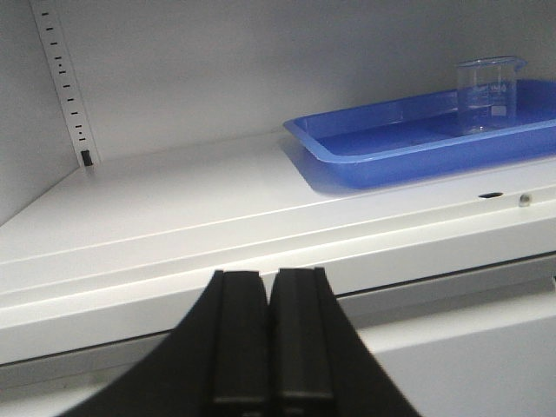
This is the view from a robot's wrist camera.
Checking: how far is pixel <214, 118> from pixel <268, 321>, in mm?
581 millimetres
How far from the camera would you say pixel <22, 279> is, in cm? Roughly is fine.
28 centimetres
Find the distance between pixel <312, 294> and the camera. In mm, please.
98 millimetres
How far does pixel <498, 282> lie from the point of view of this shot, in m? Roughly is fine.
0.27 metres
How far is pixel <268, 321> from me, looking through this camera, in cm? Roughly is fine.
9 centimetres
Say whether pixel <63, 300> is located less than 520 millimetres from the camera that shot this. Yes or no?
yes
